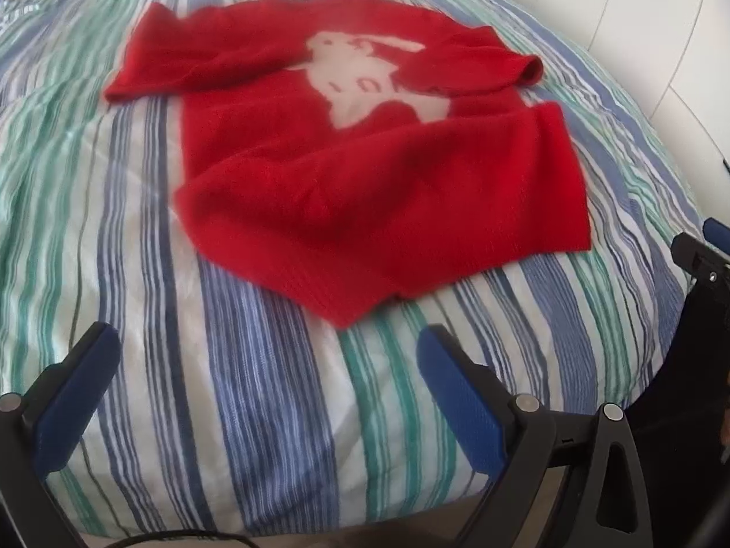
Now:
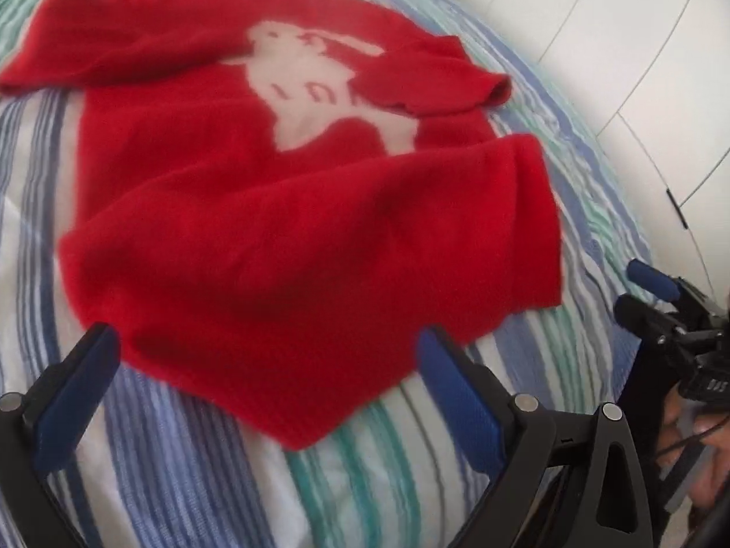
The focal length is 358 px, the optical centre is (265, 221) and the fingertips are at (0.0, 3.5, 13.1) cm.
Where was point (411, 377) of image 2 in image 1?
[443, 289]
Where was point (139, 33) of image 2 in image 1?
[217, 50]
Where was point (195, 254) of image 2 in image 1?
[272, 195]
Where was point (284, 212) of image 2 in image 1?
[335, 166]
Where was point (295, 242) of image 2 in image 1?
[344, 187]
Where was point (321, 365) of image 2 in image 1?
[367, 269]
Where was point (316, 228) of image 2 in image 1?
[359, 175]
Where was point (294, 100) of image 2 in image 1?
[346, 92]
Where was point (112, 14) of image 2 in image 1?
[193, 36]
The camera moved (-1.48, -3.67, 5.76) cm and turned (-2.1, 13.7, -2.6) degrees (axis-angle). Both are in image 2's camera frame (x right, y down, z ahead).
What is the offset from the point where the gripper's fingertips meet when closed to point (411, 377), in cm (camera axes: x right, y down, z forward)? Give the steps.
In image 1: (443, 289)
Lens distortion: too large to triangulate
Depth by eye ≈ 14.6 cm
Right of the camera ≈ 6.8 cm
Down from the camera ≈ 7.3 cm
Offset = (right, down, depth) - fingertips = (6.8, 7.3, 14.6) - (0.0, 3.5, 13.1) = (6.8, 3.8, 1.5) cm
Between the fingers? no
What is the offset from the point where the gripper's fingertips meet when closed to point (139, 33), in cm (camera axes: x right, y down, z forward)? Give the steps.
In image 1: (217, 50)
Lens distortion: too large to triangulate
Depth by eye ≈ 23.9 cm
Right of the camera ≈ -9.8 cm
Down from the camera ≈ -14.6 cm
Offset = (right, down, depth) - fingertips = (-9.8, -14.6, 23.9) - (0.0, 3.5, 13.1) = (-9.8, -18.1, 10.8) cm
Between the fingers? no
